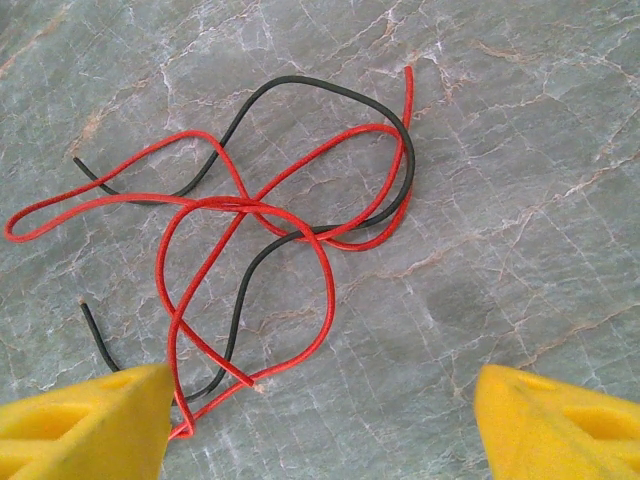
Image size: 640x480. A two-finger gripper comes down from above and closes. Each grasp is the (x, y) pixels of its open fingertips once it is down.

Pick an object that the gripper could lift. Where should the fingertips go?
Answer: [[248, 78], [279, 112]]

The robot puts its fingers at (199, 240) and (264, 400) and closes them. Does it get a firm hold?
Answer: No

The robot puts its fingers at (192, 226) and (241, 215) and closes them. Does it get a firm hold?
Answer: No

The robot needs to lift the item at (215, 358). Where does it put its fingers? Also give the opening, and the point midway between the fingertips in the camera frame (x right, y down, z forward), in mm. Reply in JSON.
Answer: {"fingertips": [[156, 320], [290, 320]], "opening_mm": 74, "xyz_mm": [-50, 40, 186]}

